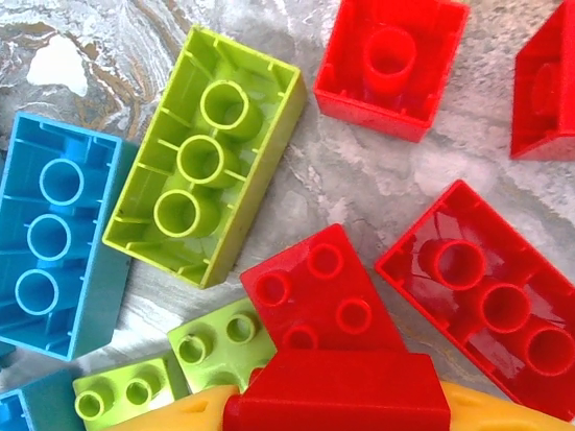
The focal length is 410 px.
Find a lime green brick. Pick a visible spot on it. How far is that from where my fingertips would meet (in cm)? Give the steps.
Where the fingertips would meet: pixel (331, 405), depth ≈ 9.3 cm
Lime green brick: pixel (229, 110), depth ≈ 12.4 cm
Ahead = object depth - fingertip depth = 12.4 - 9.3 = 3.1 cm
Right of the fingertips ≈ -3.1 cm
Down from the fingertips ≈ -7.9 cm
Total distance = √(ahead² + right² + down²) = √(3.1² + (-3.1)² + (-7.9)²) = 9.0 cm
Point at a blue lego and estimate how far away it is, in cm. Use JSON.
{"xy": [60, 281], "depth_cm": 11.3}
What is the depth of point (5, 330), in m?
0.115
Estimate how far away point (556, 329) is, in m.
0.100
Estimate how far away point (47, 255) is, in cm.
11.4
